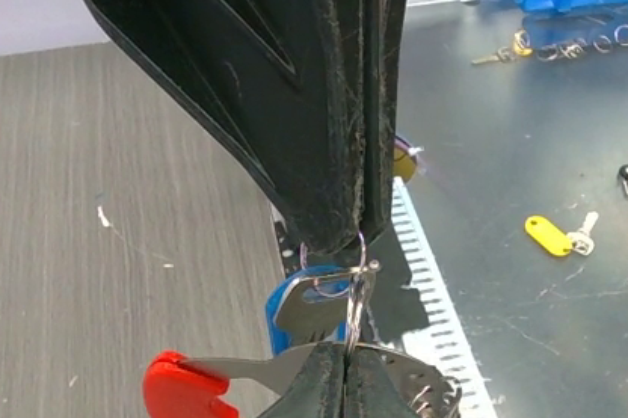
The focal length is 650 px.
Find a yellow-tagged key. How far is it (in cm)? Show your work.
Position in the image: (545, 233)
Edge pixels: (529, 217), (568, 253)
Apparent size = sqrt((568 - 529)**2 + (253 - 217)**2) = 53 px
Actual size ~ 4.8 cm
Depth = focal length * actual size / apparent size = 650 * 4.8 / 53 = 58.9 cm
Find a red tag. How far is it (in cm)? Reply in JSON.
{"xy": [193, 417], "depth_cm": 18.5}
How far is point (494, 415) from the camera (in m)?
0.479
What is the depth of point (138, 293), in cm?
54.6
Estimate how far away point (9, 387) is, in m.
0.494
